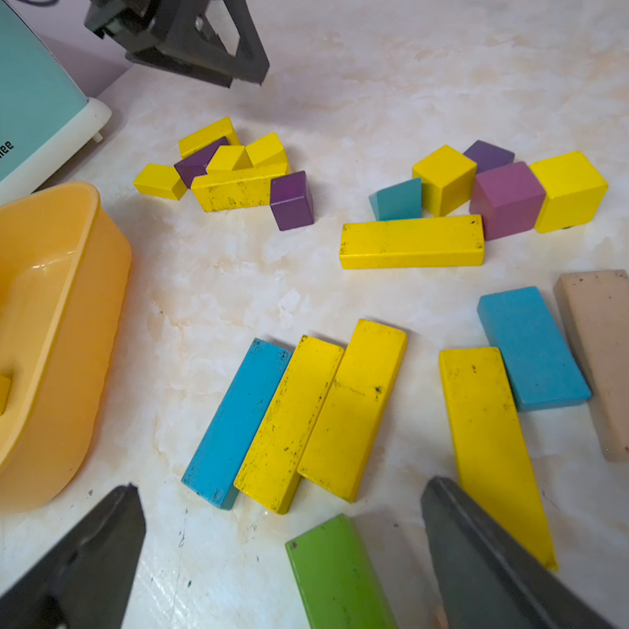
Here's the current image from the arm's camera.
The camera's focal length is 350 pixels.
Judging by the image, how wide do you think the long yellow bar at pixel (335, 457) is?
Width-wise, the long yellow bar at pixel (335, 457) comes in at 1.2 inches.

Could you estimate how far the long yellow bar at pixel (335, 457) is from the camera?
The range from the camera to the long yellow bar at pixel (335, 457) is 7.1 inches.

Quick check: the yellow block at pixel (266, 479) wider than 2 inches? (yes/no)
No

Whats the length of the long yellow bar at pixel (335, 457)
End to end, the long yellow bar at pixel (335, 457) spans about 3.5 inches.

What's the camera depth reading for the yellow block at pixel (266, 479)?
The scene depth at the yellow block at pixel (266, 479) is 7.4 inches.

